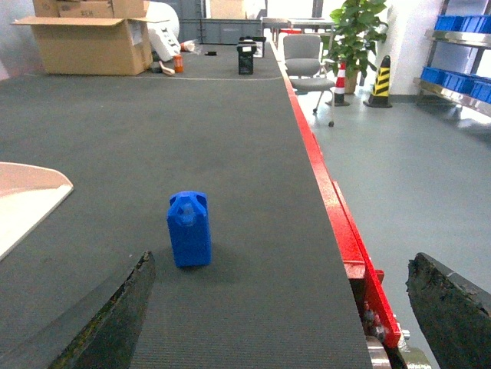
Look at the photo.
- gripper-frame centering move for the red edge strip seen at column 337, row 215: Right by 12.9 centimeters; down by 21.9 centimeters.
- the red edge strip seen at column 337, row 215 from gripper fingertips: 42.8 centimeters.
